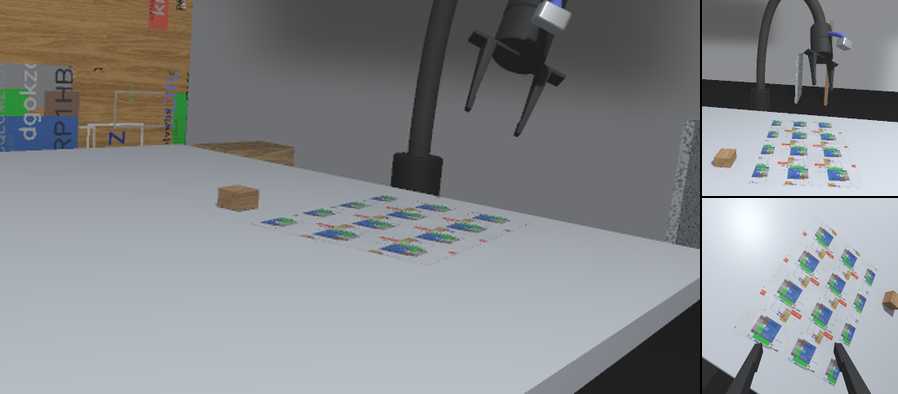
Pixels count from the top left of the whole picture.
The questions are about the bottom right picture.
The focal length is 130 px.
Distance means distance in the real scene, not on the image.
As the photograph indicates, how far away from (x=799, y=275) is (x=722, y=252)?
5.45 inches

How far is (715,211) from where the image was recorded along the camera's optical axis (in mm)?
228

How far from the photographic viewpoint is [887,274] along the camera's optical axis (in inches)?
14.54

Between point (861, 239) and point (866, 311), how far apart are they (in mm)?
192

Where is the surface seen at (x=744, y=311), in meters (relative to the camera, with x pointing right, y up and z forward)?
(-0.090, -0.026, 0.217)

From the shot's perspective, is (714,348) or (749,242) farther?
(749,242)

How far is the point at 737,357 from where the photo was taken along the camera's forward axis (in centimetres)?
20.2

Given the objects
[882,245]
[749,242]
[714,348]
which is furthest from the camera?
[882,245]

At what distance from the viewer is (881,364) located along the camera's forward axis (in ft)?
1.000

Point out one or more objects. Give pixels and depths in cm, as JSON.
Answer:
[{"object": "block", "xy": [892, 300], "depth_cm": 32.3}]

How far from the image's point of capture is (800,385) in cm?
22.9

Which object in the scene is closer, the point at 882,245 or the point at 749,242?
the point at 749,242

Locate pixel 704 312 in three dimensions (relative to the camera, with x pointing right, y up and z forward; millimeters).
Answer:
(-140, -25, 196)

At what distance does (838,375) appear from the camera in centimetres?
25.9

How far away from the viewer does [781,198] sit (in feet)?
0.929

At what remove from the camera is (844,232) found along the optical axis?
13.24 inches

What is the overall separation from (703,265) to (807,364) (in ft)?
0.779

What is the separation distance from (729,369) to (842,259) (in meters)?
0.306
